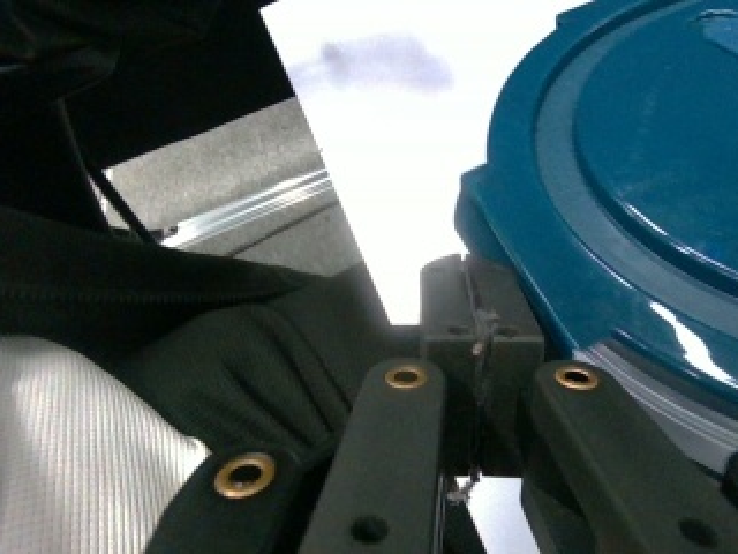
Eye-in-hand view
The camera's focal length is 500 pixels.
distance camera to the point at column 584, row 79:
0.14 meters
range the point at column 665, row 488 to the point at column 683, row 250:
0.05 meters
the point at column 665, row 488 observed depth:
0.05 meters
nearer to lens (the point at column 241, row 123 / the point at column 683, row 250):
the point at column 683, row 250
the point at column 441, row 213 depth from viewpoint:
0.20 meters
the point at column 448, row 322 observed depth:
0.08 meters
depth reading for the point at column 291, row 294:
0.29 meters
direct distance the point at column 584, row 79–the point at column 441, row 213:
0.08 meters
